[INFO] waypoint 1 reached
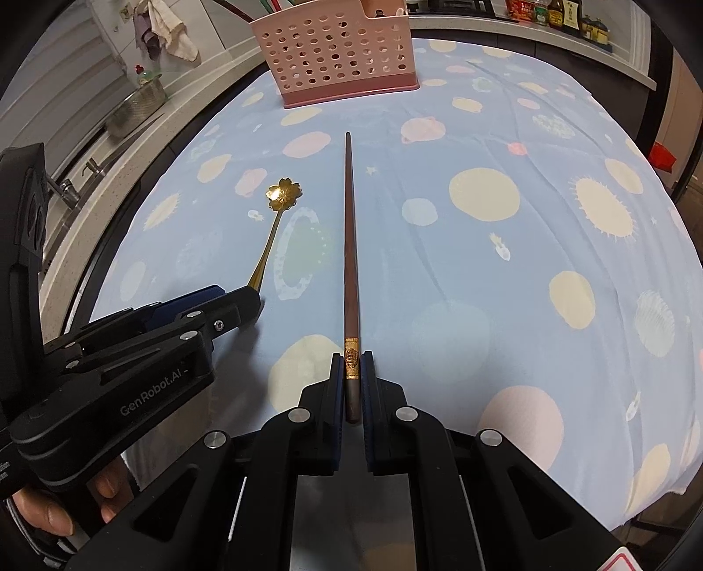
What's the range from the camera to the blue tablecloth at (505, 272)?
13.2 cm

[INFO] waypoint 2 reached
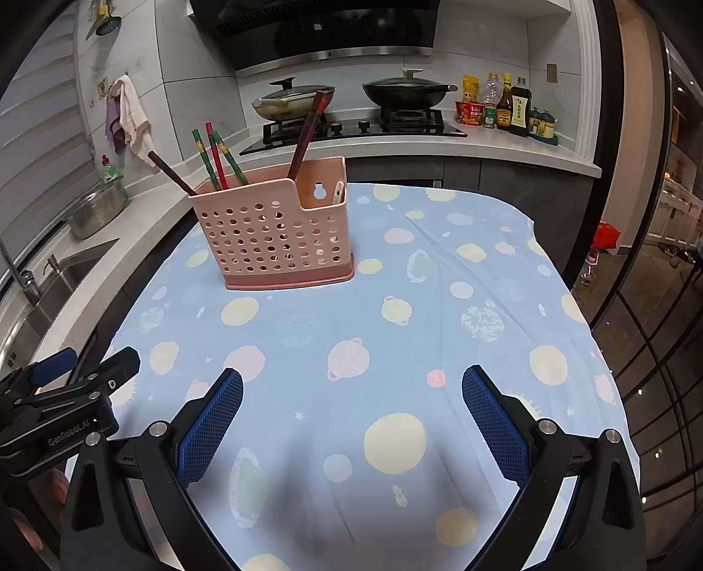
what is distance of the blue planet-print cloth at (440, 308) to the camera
29.8 cm

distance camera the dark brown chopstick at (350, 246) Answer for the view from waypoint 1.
16.0 cm

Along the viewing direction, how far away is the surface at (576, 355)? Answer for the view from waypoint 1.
10.2 cm

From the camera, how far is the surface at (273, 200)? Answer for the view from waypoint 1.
19.1 cm

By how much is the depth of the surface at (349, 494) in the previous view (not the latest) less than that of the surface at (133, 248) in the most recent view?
29.5 cm

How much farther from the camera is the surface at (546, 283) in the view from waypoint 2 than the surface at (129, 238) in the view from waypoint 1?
5.1 cm

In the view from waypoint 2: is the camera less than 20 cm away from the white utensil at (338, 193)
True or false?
False

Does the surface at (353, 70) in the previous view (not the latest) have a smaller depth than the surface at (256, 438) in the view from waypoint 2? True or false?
False

